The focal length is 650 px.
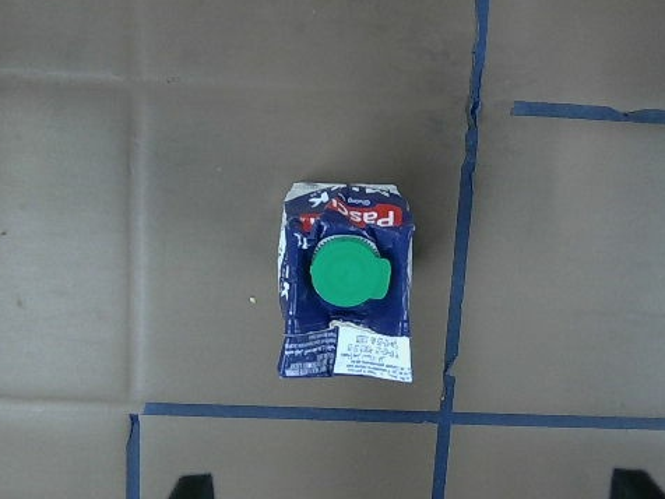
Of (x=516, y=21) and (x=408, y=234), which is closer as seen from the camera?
(x=408, y=234)

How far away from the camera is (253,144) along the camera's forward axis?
46.2 cm

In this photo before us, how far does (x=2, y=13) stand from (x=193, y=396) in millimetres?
298

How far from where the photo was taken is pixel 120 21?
44.7cm

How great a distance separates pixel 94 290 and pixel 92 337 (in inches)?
1.43

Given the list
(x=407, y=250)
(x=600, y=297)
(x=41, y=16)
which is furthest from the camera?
(x=600, y=297)

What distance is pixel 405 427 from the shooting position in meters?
0.500

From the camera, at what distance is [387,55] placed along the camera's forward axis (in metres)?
0.452

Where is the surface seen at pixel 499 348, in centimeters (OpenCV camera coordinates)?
(12.8, 7.6, 49.0)

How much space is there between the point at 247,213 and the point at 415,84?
15.0cm

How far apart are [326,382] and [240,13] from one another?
0.272 m

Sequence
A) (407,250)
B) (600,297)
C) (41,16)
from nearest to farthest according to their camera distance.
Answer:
1. (407,250)
2. (41,16)
3. (600,297)

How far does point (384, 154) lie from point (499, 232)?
0.337 ft

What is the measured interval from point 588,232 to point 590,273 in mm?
31

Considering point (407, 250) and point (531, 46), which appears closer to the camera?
point (407, 250)

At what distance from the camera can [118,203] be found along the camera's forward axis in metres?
0.468

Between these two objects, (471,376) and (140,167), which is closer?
(140,167)

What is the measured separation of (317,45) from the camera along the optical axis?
0.451 meters

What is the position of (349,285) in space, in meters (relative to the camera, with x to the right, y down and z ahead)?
(0.008, 0.016, 0.288)

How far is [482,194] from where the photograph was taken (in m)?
0.469

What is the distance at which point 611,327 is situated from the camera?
488 mm

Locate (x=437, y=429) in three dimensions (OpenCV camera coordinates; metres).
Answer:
(0.082, 0.140, 0.501)

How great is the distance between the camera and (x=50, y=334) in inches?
19.08
